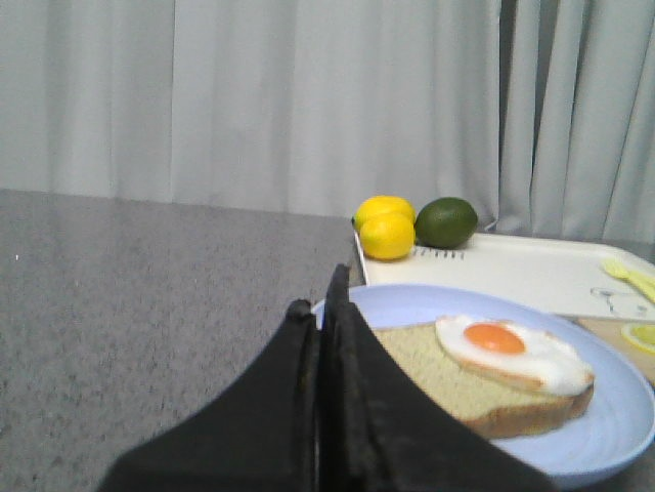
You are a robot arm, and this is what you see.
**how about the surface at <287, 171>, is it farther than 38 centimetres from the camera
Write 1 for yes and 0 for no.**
1

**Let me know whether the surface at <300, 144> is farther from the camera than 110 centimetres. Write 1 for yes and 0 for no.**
0

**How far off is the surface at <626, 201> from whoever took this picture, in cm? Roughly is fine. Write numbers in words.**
Eighty-two centimetres.

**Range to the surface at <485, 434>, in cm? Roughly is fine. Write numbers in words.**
Twenty-eight centimetres.

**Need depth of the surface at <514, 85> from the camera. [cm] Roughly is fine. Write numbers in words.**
Seventy-six centimetres.

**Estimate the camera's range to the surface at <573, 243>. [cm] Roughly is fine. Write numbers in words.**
Seventy-one centimetres.

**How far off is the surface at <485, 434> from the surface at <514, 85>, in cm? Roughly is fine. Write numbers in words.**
Sixty centimetres.

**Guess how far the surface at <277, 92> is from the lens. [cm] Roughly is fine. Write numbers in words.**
Seventy-five centimetres.

